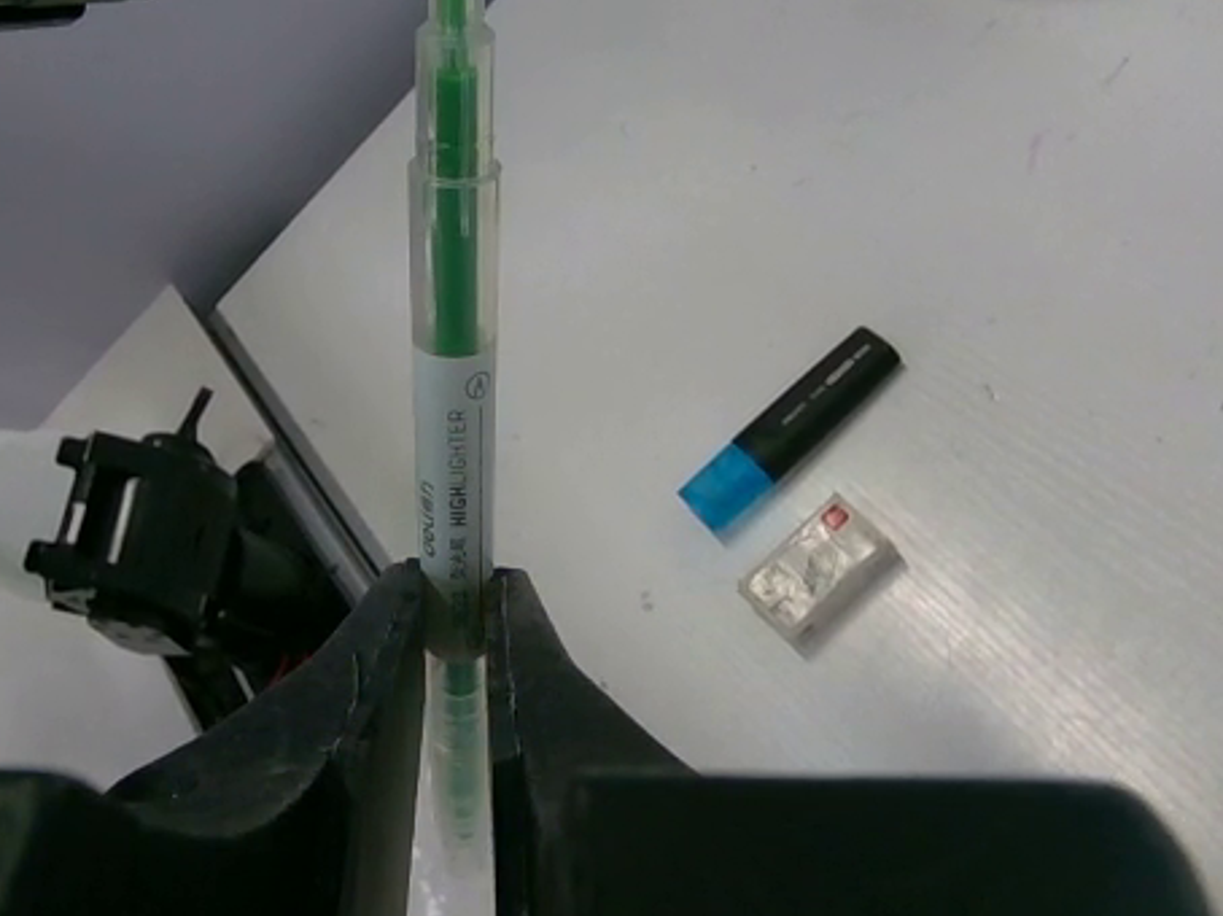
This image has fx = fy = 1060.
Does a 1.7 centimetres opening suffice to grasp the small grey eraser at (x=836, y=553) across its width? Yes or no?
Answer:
No.
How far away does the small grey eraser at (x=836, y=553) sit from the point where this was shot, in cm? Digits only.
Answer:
40.1
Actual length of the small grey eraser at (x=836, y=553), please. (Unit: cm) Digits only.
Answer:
5.3
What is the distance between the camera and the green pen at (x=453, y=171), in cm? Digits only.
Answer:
11.0
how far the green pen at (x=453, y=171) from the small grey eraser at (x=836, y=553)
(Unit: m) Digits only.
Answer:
0.326
